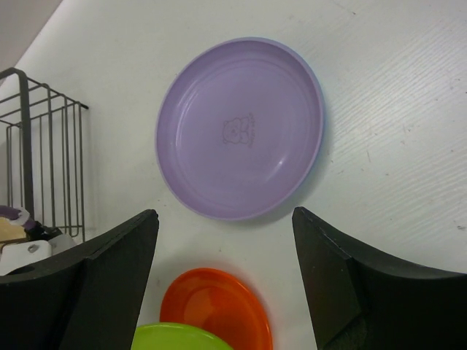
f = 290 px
1. Looking at the picture, are the fingertips to the right or to the left of the lime-green plate near column 157, row 335?
Options: right | left
right
2. Which lateral side of the lavender round plastic plate near column 238, row 134, as seen in the photo, are the fingertips on?
Options: right | left
left
3. Direction in the image for moving the lime-green plate near column 157, row 335 to the lavender round plastic plate near column 238, row 134? Answer up or down.
Options: down | up
up
